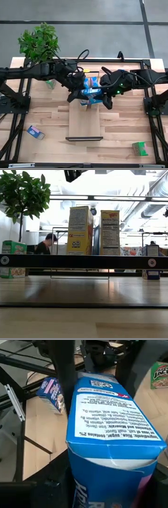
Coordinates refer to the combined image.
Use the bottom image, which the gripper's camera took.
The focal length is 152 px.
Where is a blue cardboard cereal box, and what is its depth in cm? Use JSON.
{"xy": [113, 419], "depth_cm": 7.3}
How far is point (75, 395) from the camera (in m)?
0.093
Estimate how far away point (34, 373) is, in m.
0.747
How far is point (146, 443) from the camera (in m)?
0.061
